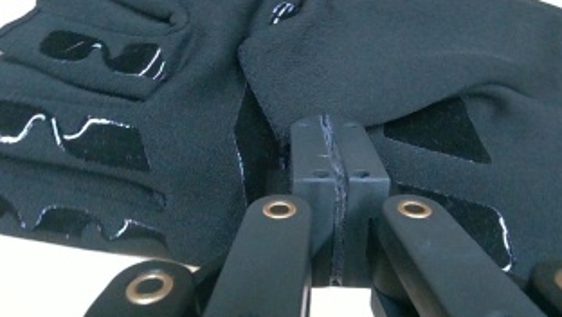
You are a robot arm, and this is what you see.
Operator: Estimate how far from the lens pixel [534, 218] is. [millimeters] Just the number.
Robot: 135
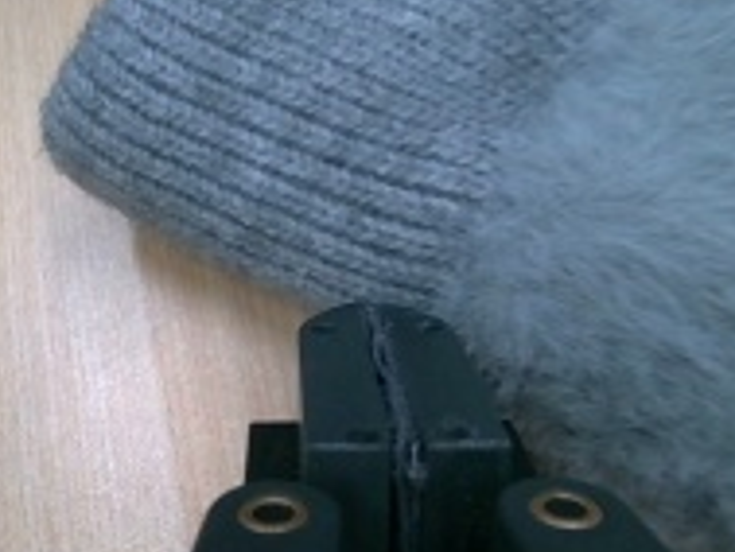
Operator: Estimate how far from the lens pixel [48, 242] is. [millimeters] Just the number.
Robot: 139
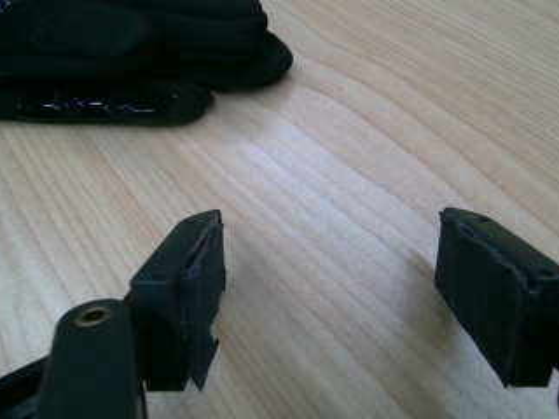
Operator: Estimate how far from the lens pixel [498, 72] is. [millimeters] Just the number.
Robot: 143
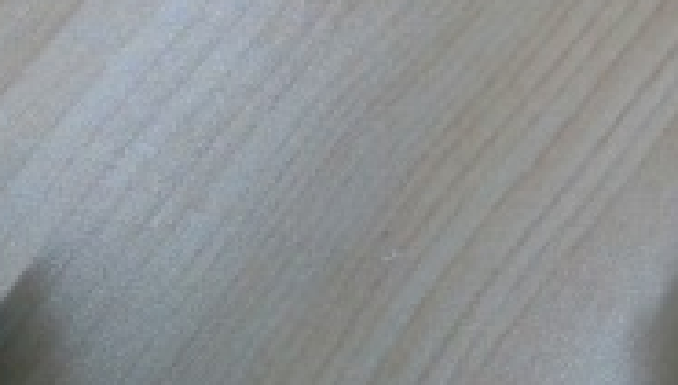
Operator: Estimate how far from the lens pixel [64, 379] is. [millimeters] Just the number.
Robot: 94
